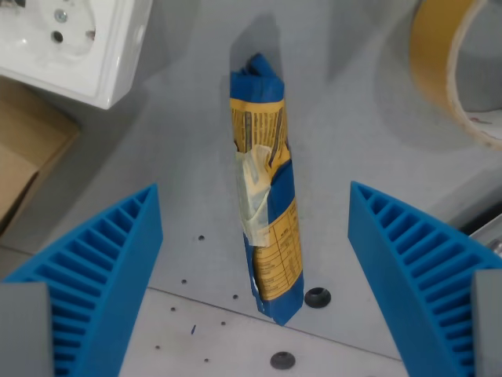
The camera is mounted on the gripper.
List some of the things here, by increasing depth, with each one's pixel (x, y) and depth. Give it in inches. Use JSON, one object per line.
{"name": "yellow tape roll", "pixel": [439, 29], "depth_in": 8.4}
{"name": "brown cardboard box", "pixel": [34, 135], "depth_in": 8.9}
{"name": "blue and yellow wrapper", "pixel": [269, 217], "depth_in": 10.0}
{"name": "black metal object", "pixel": [318, 298], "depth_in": 12.6}
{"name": "black metal object", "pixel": [281, 360], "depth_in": 13.6}

